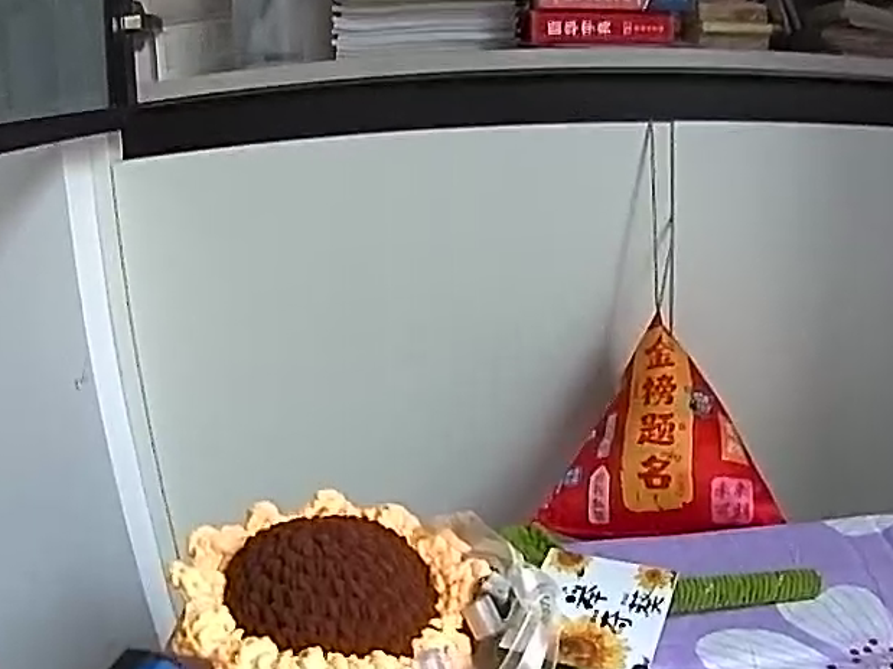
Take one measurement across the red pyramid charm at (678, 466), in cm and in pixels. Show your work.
Physical span ≈ 17.8 cm
Edges: (601, 421), (776, 524)
Span in pixels = √((776 - 601)² + (524 - 421)²) = 203 px
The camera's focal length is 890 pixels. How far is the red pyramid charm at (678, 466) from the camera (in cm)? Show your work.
Distance from the camera = focal length × physical span / span in pixels = 890 × 17.8 / 203 = 78.0 cm
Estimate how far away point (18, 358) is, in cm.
70.6
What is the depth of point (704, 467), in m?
0.736
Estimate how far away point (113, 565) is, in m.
0.792
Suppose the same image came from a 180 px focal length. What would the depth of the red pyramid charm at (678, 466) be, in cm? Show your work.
Distance from the camera = focal length × physical span / span in pixels = 180 × 17.8 / 203 = 15.8 cm
